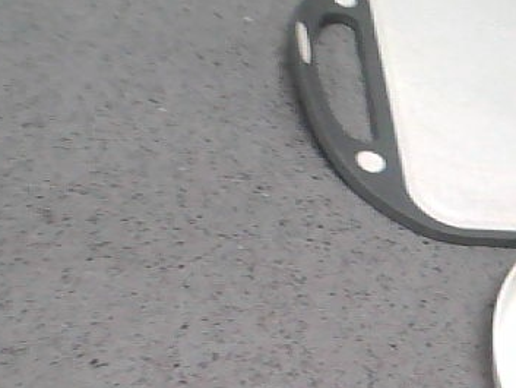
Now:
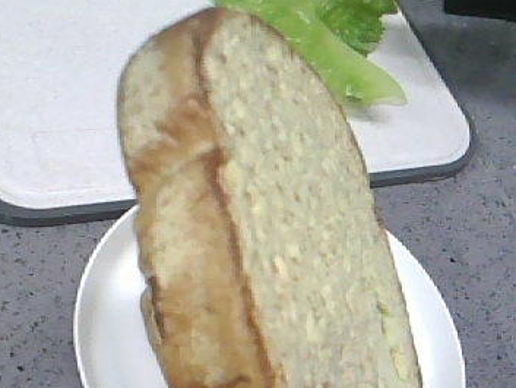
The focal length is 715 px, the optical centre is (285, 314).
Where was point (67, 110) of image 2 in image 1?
[485, 151]
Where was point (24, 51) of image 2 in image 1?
[451, 100]
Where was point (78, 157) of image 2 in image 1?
[492, 191]
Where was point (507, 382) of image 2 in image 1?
out of view
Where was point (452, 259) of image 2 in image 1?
out of view
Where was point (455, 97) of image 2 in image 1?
out of view
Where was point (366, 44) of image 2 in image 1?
out of view
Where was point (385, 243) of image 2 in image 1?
out of view
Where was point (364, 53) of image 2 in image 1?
out of view
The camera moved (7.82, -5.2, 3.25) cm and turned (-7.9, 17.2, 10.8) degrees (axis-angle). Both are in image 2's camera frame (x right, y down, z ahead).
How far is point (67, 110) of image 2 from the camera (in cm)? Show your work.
Match in image 1: (485, 151)
Lens distortion: small
With the camera's turn undone = (485, 151) rotated by (7.9, -17.2, -10.8) degrees = (227, 35)
Shift in x = 227 - 67 = 160 px
Pixels from centre = 227 - 285 = -58 px
Depth = (focal length * move right - pixels from centre * move ahead) / shift = (715 * 7.82 - (-58) * 3.25) / 160 = (5591.3 - (-188.5)) / 160 = 5779.8 / 160 = 36.1 cm
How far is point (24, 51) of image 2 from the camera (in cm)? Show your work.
Match in image 1: (451, 100)
Lens distortion: small
With the camera's turn undone = (451, 100) rotated by (7.9, -17.2, -10.8) degrees = (183, -17)
Shift in x = 183 - 24 = 159 px
Pixels from centre = 183 - 285 = -102 px
Depth = (focal length * move right - pixels from centre * move ahead) / shift = (715 * 7.82 - (-102) * 3.25) / 159 = (5591.3 - (-331.5)) / 159 = 5922.8 / 159 = 37.3 cm
